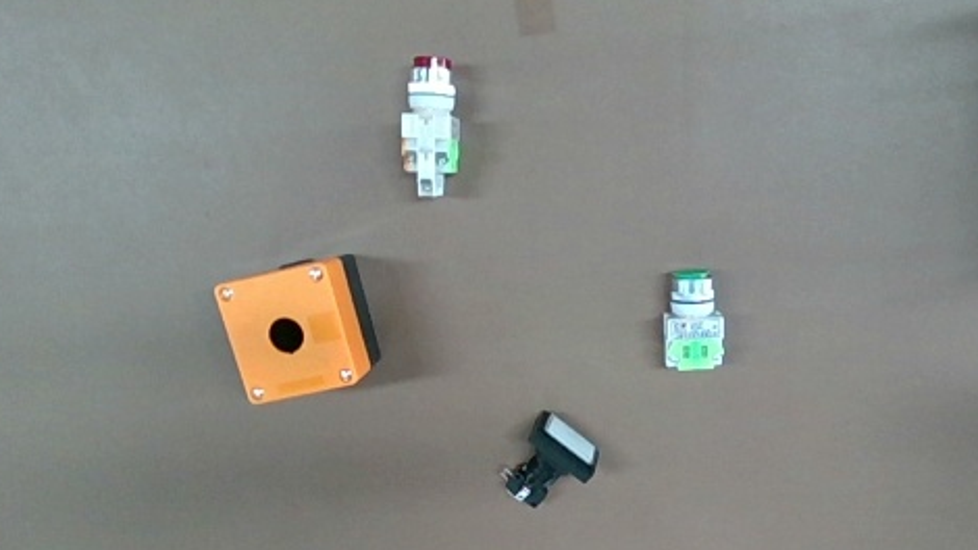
Can you estimate how wide the green-capped switch @ x=696, y=328 actually is (cm)? Just the number.
3.9
What's the depth to the green-capped switch @ x=696, y=328 (cm)? Just the number.
52.6
length the green-capped switch @ x=696, y=328 please
(in cm) Just the number.
6.5
